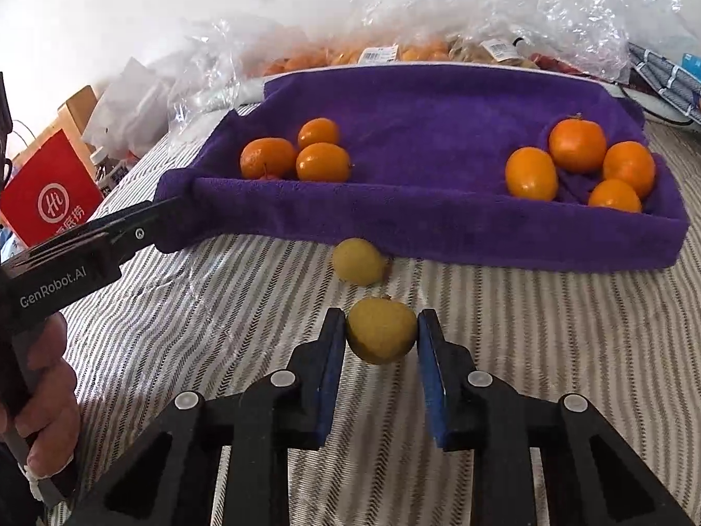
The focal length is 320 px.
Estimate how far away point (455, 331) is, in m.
0.138
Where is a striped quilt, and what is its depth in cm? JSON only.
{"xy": [557, 351], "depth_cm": 12.2}
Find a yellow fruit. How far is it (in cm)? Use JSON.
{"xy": [381, 331], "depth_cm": 10.7}
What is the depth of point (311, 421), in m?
0.067
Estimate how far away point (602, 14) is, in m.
0.221
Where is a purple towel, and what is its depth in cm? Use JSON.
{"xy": [427, 216], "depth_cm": 15.3}
